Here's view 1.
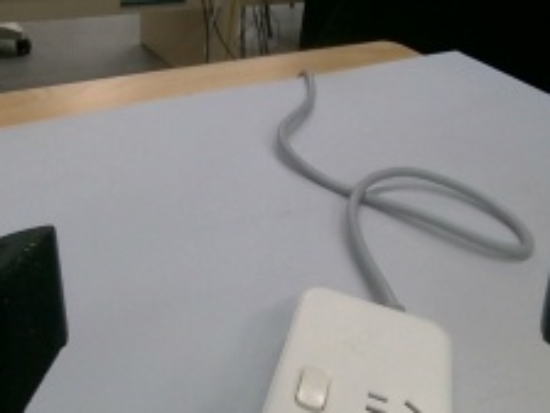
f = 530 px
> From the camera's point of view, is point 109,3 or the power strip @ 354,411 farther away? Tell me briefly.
Farther: point 109,3
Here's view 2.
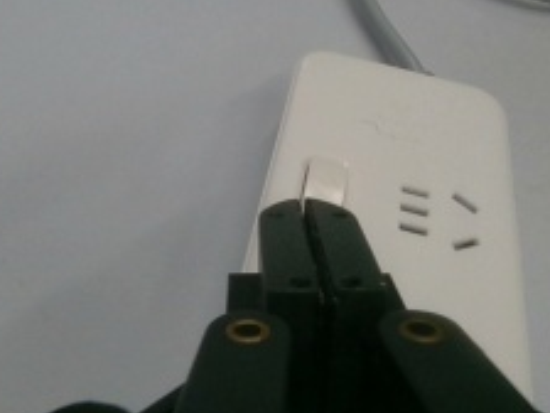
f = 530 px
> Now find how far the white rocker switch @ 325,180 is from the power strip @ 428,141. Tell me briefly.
Around 3.9 cm.
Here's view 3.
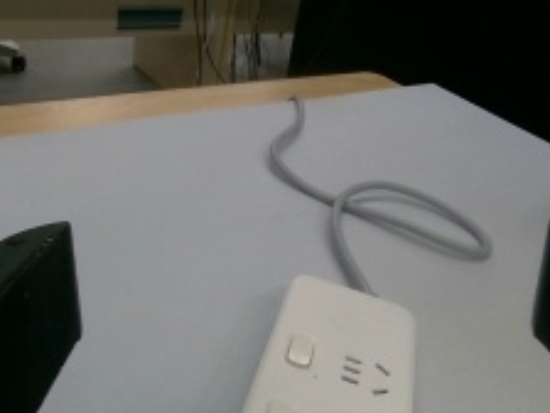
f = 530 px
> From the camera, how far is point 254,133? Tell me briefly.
Point 254,133 sits about 50.0 cm away.
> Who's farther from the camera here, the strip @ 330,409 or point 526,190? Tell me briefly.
Point 526,190, it's more distant.
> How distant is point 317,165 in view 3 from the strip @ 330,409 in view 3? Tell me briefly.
My estimate is 27.7 cm.
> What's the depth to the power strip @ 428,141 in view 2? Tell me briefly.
I'd estimate 16.4 cm.
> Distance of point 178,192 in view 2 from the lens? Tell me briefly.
Looks like 17.3 cm.
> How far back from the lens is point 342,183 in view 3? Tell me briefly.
Around 45.9 cm.
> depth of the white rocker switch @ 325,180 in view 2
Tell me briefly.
About 14.7 cm.
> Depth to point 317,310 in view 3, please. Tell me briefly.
27.8 cm from the camera.
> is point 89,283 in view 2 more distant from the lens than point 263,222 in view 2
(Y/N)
Y.
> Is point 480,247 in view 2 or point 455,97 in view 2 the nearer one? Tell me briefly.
The closer one is point 480,247 in view 2.
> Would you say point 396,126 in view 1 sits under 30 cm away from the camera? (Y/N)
N.
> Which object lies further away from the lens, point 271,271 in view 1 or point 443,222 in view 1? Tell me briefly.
Point 443,222 in view 1 is deeper.
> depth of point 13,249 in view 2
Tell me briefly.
15.2 cm from the camera.
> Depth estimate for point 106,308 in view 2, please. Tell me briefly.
Approximately 14.6 cm.
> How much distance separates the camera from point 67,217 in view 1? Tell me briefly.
The camera is 30.9 cm from point 67,217 in view 1.
